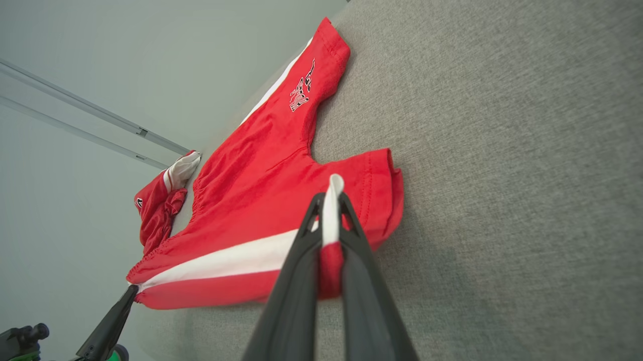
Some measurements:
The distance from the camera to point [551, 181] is 0.111 meters.
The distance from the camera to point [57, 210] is 0.773 meters.
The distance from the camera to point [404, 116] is 0.177 meters.
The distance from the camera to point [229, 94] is 0.879 meters.
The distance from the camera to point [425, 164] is 0.154 meters.
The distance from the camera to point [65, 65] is 0.774 meters.
